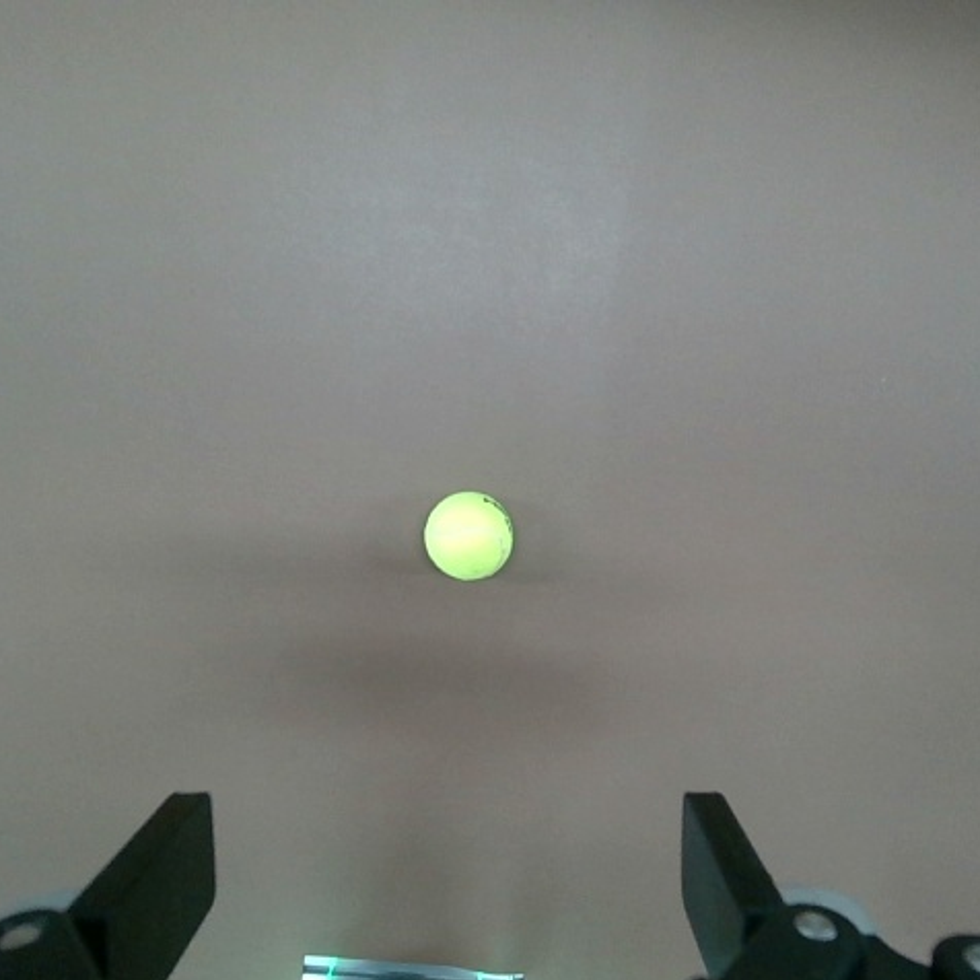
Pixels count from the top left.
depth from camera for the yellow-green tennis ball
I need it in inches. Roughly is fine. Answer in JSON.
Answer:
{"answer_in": 23}
